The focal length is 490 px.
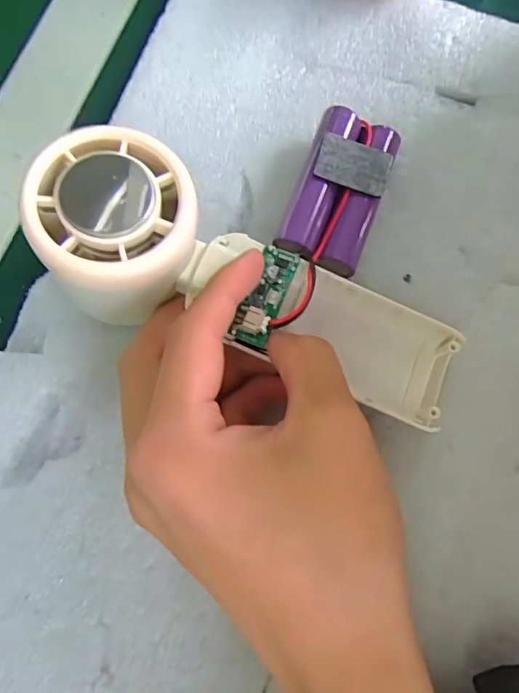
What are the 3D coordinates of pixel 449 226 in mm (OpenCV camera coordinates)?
(85, -54, 220)

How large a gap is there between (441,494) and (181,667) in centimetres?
11.6

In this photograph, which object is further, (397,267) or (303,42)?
(303,42)

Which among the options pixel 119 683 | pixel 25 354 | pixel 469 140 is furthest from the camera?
pixel 469 140

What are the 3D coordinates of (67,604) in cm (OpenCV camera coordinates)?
(-7.1, 9.5, 18.2)

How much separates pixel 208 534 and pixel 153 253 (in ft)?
0.28

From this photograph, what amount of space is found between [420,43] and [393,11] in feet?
0.07

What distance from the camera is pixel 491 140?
0.23 m

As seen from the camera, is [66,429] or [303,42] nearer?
[66,429]

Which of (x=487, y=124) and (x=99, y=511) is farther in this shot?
(x=487, y=124)

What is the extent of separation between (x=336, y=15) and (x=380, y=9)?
21 mm

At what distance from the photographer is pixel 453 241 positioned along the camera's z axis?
218 millimetres

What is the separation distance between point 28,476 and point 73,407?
1.23 inches

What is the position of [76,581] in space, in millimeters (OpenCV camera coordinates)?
(-68, 87, 184)

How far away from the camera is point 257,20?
0.24m

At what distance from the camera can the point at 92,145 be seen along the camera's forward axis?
164 mm

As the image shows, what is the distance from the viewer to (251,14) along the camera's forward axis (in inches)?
9.61

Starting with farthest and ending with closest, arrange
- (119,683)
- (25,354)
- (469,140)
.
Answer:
(469,140) > (25,354) > (119,683)

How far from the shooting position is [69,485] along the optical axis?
0.19m

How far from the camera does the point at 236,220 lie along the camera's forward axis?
223 mm

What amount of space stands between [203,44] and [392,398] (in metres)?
0.19

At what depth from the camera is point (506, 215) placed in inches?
8.70

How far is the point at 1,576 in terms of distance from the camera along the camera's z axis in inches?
7.21
